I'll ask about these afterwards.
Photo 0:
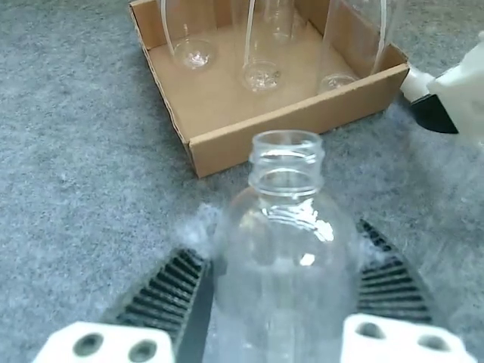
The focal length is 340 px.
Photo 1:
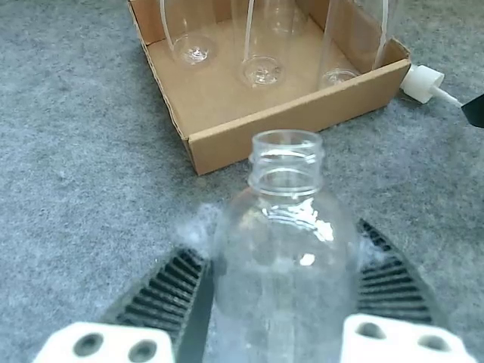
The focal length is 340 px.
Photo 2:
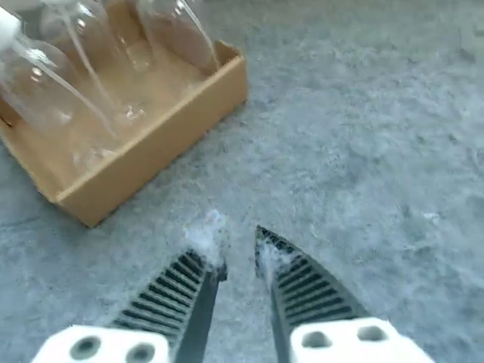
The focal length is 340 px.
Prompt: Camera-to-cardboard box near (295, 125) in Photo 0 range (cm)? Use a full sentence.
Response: Measured from the camera, the cardboard box near (295, 125) in Photo 0 is 21.8 centimeters away.

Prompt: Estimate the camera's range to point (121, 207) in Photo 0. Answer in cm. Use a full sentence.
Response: The depth of point (121, 207) in Photo 0 is 22.2 centimeters.

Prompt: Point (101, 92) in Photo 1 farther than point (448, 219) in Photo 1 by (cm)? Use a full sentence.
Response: How much farther point (101, 92) in Photo 1 is than point (448, 219) in Photo 1 from the camera: 6.6 centimeters.

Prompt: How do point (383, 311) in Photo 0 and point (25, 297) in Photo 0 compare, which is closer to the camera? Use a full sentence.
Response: Depth-wise, of point (383, 311) in Photo 0 and point (25, 297) in Photo 0, the nearer is point (383, 311) in Photo 0.

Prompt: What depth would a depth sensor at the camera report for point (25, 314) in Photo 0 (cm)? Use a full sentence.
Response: The distance from the camera to point (25, 314) in Photo 0 is 18.9 centimeters.

